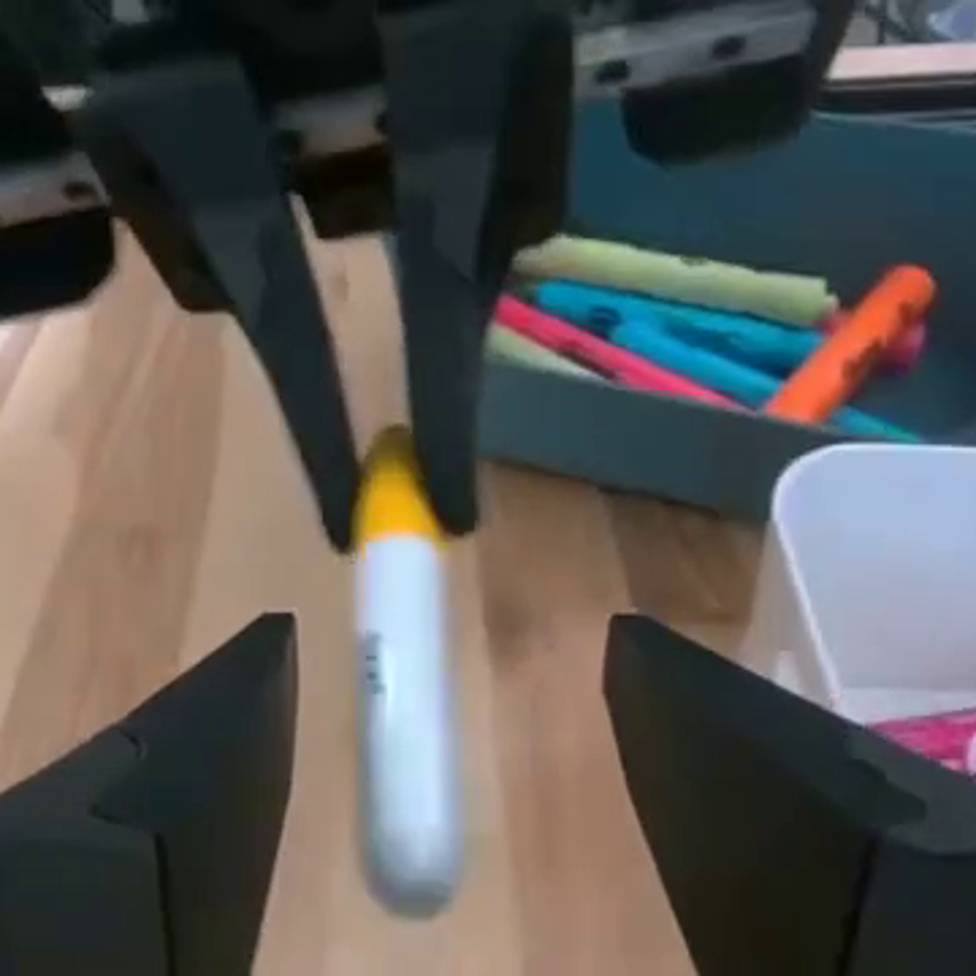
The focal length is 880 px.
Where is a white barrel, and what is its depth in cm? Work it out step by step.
Location: (399, 733)
Endpoints: (358, 726), (452, 723)
Size in pixels = √((452 − 358)² + (726 − 723)²) = 94 px
Real size ≈ 1.1 cm
Depth = focal length × real size / size in pixels = 880 × 1.1 / 94 = 10.3 cm
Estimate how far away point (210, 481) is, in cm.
30.4
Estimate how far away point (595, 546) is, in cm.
27.3
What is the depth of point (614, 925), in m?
0.193
